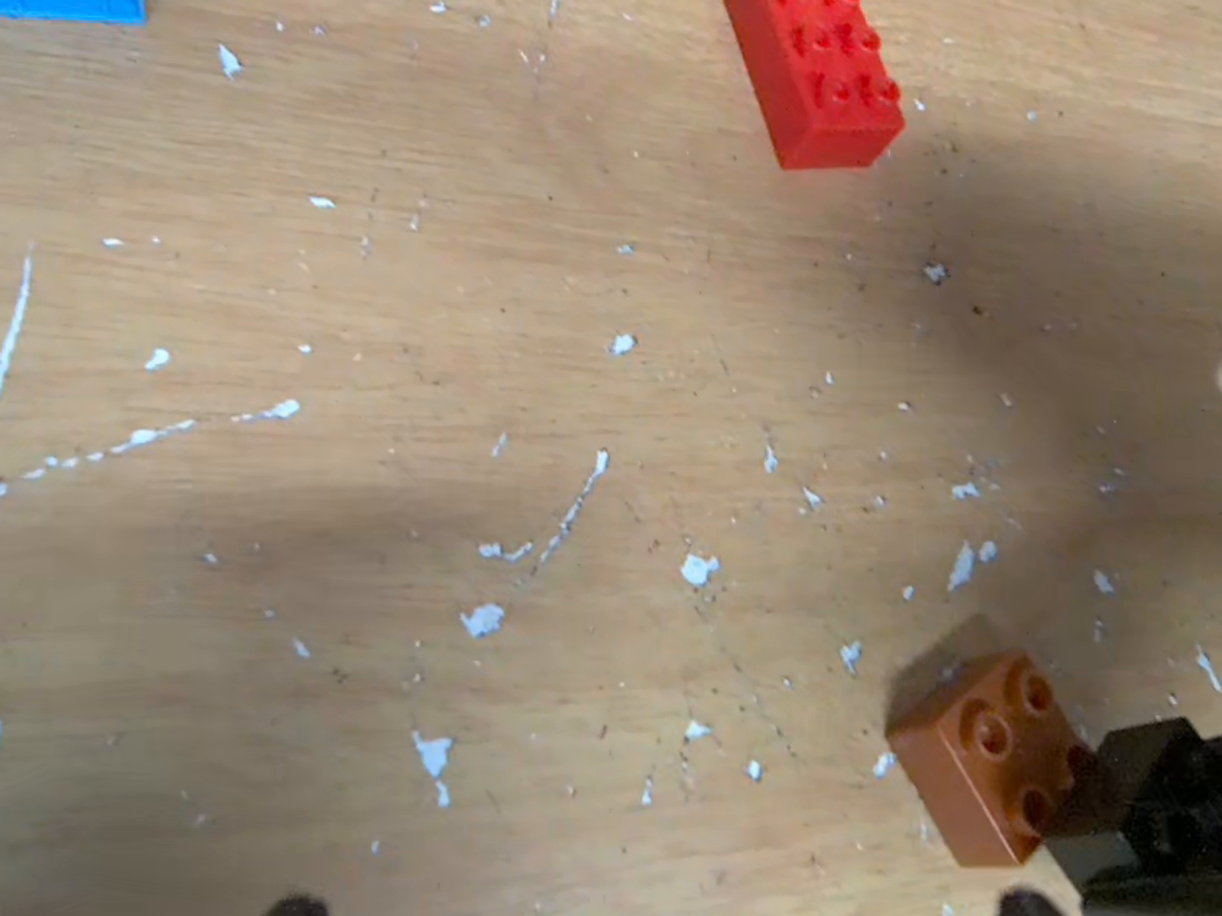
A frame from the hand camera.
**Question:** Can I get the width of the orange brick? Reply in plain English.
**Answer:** Side to side, the width of the orange brick is about 36 millimeters.

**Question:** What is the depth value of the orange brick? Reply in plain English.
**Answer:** The distance from the camera to the orange brick is 206 millimeters.

